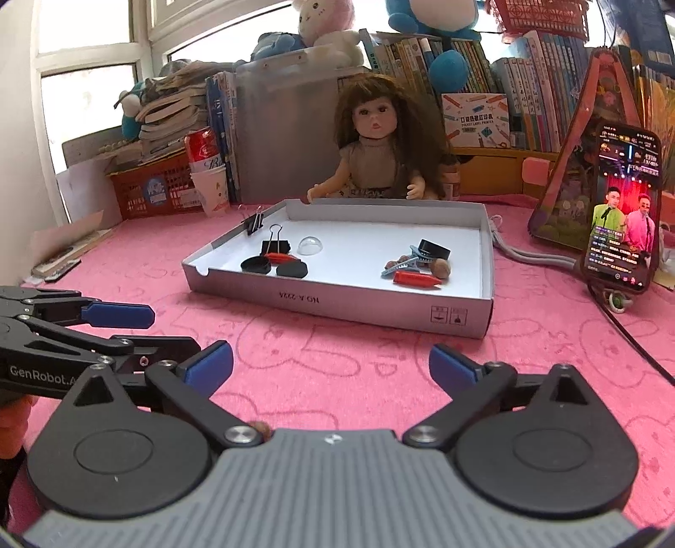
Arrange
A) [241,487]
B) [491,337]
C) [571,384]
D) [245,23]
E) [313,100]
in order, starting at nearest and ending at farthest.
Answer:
1. [241,487]
2. [571,384]
3. [491,337]
4. [313,100]
5. [245,23]

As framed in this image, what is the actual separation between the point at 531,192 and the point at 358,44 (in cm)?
44.0

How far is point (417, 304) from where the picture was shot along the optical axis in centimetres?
21.9

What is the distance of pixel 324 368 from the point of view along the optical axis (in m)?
0.21

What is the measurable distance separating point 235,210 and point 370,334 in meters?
0.47

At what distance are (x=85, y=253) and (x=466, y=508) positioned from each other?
0.77 metres

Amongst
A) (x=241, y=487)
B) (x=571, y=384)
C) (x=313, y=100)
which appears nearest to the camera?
(x=241, y=487)

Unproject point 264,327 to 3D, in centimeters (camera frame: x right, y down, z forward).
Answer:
(-5.8, 5.0, 25.9)

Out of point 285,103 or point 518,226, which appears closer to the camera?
point 518,226

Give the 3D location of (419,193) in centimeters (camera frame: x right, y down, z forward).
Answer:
(11.8, -10.2, 41.2)

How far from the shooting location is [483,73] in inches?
17.84

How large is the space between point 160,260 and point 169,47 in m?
0.82

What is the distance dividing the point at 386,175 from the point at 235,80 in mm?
399

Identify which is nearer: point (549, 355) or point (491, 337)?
point (549, 355)

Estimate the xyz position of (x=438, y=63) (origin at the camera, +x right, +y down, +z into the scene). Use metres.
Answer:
(0.182, -0.353, 0.438)

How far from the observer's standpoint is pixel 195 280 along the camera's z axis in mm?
313

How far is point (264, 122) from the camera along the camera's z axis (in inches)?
22.98

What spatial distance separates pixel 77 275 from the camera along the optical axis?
1.444ft

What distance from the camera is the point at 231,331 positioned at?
10.13 inches

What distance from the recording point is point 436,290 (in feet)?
0.91

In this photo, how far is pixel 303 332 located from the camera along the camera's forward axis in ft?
0.81

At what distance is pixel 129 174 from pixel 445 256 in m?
0.82

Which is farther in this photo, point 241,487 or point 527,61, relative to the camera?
point 527,61
